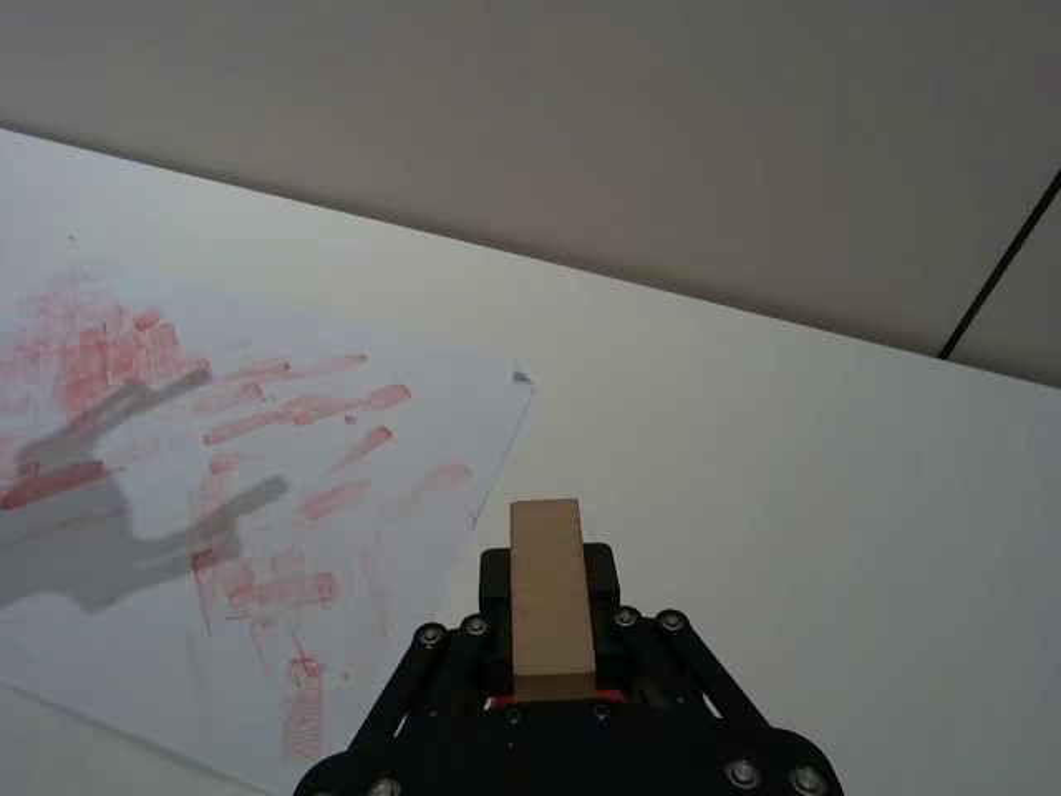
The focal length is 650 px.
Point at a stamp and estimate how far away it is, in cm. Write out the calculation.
Location: (547, 572)
Opposite edges: (510, 601), (588, 597)
Size in the image = √((588 - 510)² + (601 - 597)²) = 78 px
Real size ≈ 1.7 cm
Distance from the camera = focal length · real size / size in the image = 650 · 1.7 / 78 = 14.2 cm
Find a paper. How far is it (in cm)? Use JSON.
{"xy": [218, 481], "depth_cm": 28.8}
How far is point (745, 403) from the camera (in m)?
0.325
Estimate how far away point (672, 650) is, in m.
0.139
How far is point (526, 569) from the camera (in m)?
0.149
